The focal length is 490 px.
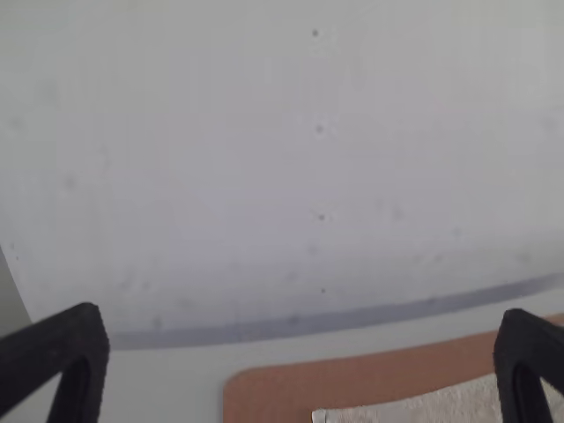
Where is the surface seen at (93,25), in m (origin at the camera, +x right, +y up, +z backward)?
(-0.300, 0.279, -0.580)

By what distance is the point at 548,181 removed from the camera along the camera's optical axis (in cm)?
81.4

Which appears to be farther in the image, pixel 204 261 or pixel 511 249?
pixel 511 249

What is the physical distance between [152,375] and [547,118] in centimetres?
74.8

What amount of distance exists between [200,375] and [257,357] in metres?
0.068

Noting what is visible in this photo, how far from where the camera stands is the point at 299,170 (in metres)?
0.734

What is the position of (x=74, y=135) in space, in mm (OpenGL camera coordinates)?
(-346, 128, -649)

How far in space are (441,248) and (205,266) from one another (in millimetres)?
414

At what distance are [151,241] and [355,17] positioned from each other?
1.541ft

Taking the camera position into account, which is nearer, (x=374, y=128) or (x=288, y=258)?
(x=374, y=128)

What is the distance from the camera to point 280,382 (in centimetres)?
47.7

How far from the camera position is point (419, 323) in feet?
1.810

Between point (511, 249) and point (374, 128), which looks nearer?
point (374, 128)

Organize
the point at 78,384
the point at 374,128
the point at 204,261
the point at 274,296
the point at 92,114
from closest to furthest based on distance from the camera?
the point at 78,384 → the point at 92,114 → the point at 374,128 → the point at 204,261 → the point at 274,296

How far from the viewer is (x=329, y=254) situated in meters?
0.813

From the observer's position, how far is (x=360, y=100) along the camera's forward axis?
0.696 meters

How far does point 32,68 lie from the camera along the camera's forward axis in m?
0.587

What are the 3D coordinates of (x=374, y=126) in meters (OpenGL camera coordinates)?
(0.106, 0.142, -0.718)

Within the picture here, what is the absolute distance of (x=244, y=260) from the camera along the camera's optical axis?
31.27 inches

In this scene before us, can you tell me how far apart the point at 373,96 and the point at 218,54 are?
23.5 cm

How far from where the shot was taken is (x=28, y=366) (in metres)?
0.061

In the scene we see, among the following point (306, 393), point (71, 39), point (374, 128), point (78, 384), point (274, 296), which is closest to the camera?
point (78, 384)

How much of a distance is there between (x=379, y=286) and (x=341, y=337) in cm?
33.7
